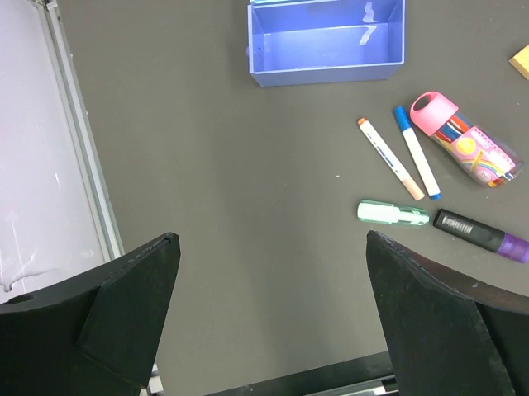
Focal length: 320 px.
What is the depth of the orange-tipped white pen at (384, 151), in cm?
39.4
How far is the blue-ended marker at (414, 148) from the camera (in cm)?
39.0
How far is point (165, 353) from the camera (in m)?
0.448
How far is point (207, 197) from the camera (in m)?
0.445
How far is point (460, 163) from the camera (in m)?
0.370
